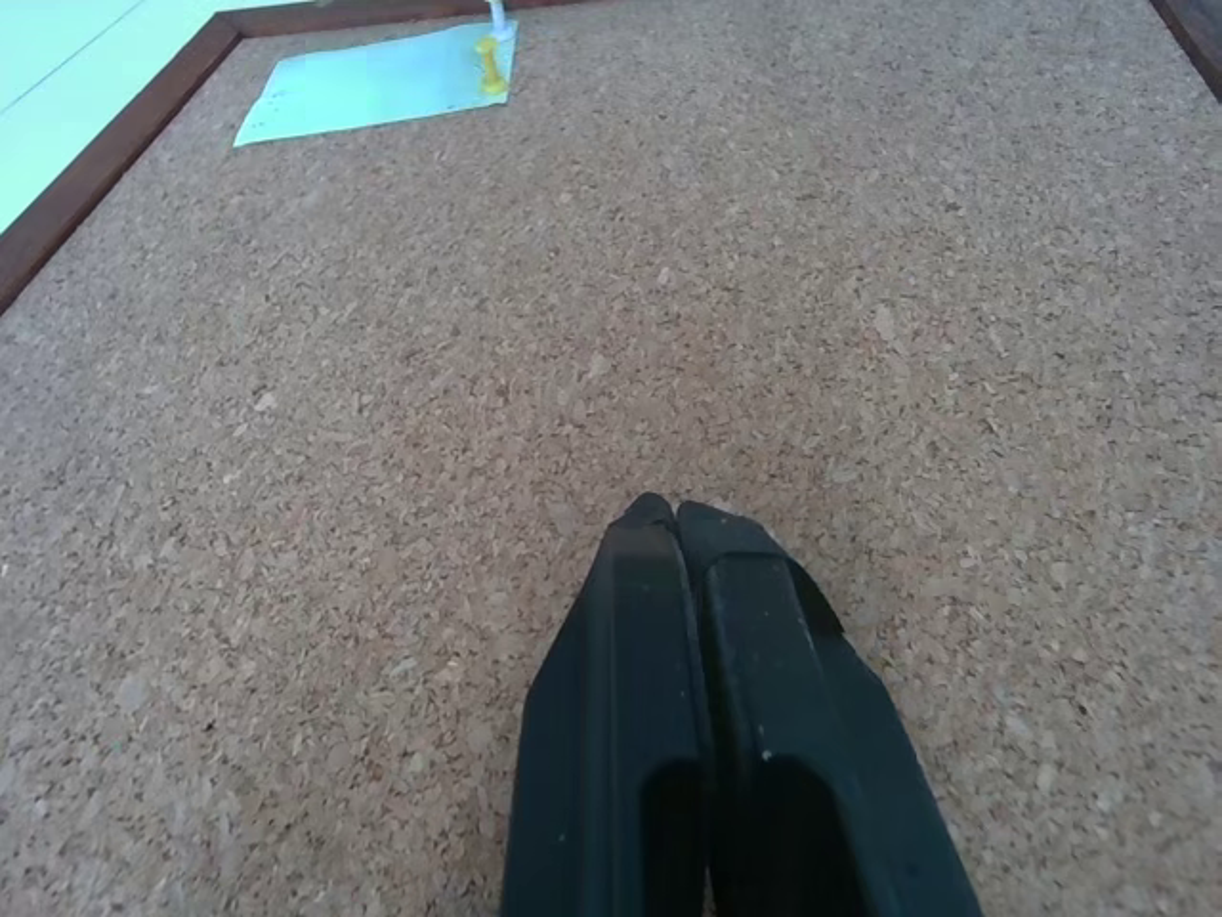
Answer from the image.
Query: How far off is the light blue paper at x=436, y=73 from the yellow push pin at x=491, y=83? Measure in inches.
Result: 0.8
